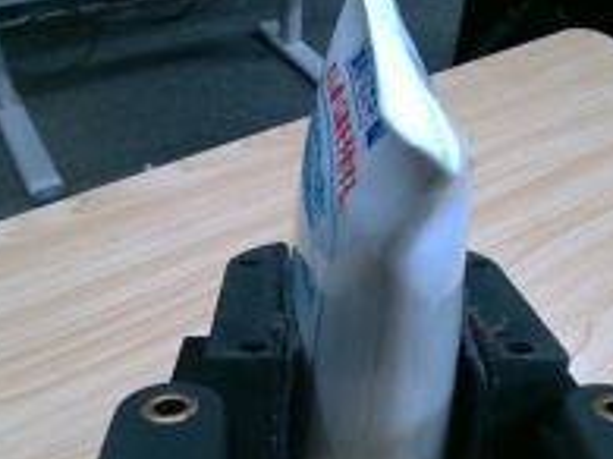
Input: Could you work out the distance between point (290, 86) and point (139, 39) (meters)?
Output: around 0.462 m
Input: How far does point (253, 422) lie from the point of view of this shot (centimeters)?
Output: around 7.7 cm
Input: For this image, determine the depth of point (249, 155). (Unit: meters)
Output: around 0.448 m
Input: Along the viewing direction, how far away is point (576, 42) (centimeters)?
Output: around 58.4 cm
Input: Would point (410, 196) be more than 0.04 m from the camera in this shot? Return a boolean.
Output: true
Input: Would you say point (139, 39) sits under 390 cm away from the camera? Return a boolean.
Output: true
